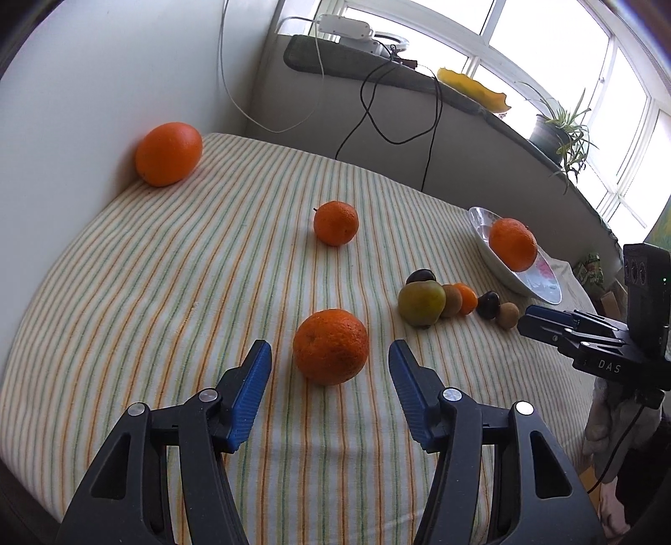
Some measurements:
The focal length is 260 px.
Input: If I'm looking through this camera, how far away is the spot at (175, 418)?
Output: around 2.5 inches
Input: Taking 3 inches as the threshold, is the spot at (360, 351) beyond it from the camera?
Output: yes
Input: i need the depth for the spot at (397, 349)
Output: around 4.0 inches
Input: Is the spot at (510, 239) or is the spot at (269, 362) the farther one from the camera?
Output: the spot at (510, 239)
